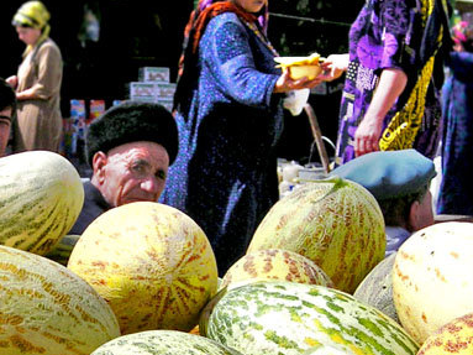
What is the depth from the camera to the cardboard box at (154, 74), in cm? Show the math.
Edge pixels: (139, 74), (170, 75)
Physical size parallel to the image plane ≈ 33.3 cm
Apparent size = √((170 − 139)² + (75 − 74)²) = 31 px
Focal length ≈ 940 px
Depth = focal length × physical size ÷ apparent size = 940 × 33.3 ÷ 31 = 1009.7 cm
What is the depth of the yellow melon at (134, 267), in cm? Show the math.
Edge pixels: (68, 267), (217, 268)
Physical size parallel to the image plane ≈ 33.0 cm
Apparent size = √((217 − 68)² + (268 − 267)²) = 149 px
Depth = focal length × physical size ÷ apparent size = 940 × 33.0 ÷ 149 = 208.2 cm
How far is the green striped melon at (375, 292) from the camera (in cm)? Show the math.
Edge pixels: (393, 254), (396, 321)
Physical size parallel to the image plane ≈ 16.7 cm
Apparent size = √((396 − 393)² + (321 − 254)²) = 67 px
Depth = focal length × physical size ÷ apparent size = 940 × 16.7 ÷ 67 = 234.3 cm
